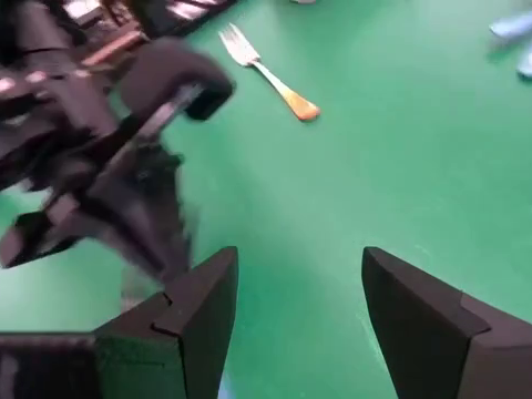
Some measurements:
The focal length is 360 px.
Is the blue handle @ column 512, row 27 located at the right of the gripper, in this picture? Yes
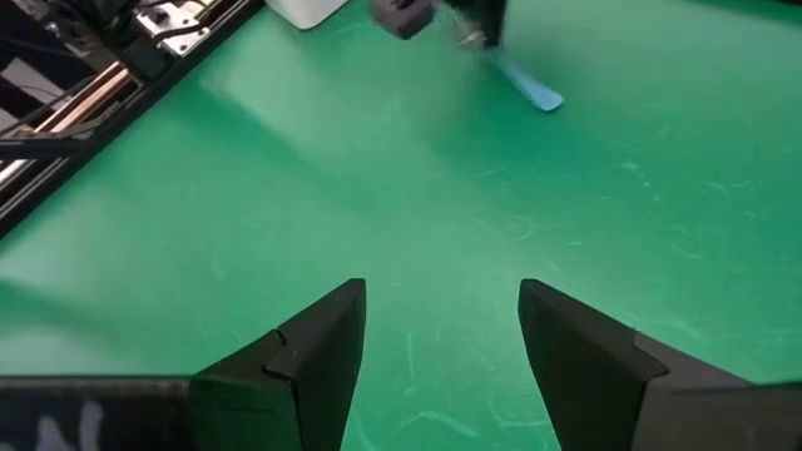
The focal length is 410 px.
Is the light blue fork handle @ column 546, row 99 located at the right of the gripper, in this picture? Yes
